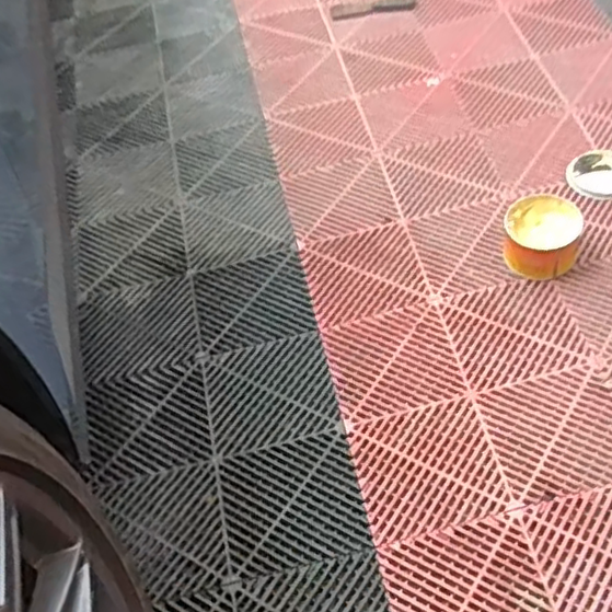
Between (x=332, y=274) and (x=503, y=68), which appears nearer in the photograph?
(x=332, y=274)

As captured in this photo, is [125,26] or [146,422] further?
[125,26]

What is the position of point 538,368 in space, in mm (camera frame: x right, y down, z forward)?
(362, 98, 1061)

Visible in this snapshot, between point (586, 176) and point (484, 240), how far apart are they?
11.13 inches

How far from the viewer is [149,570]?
94.8 centimetres

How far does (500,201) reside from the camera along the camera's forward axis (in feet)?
4.400

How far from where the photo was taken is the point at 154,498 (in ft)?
3.356

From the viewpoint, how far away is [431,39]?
1.790m

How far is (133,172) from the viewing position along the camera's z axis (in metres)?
1.579

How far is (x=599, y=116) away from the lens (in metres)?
1.498

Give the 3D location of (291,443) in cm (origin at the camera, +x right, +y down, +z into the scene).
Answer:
(-2.0, 21.1, 104.7)

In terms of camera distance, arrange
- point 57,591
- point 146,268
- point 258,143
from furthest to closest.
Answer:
point 258,143 > point 146,268 > point 57,591

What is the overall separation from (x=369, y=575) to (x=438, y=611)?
0.102 metres

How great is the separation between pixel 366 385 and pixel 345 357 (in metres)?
0.076

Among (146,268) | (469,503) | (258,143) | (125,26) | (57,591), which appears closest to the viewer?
(57,591)

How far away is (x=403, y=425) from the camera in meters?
1.028

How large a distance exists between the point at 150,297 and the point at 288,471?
18.32 inches

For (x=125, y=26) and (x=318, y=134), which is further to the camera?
(x=125, y=26)

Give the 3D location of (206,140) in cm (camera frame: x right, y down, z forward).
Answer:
(-20.6, -34.2, 161.7)

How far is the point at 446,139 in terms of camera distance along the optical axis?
59.91 inches

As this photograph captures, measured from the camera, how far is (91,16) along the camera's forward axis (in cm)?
210.5

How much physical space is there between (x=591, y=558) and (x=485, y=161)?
0.857 m

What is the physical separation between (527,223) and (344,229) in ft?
1.097
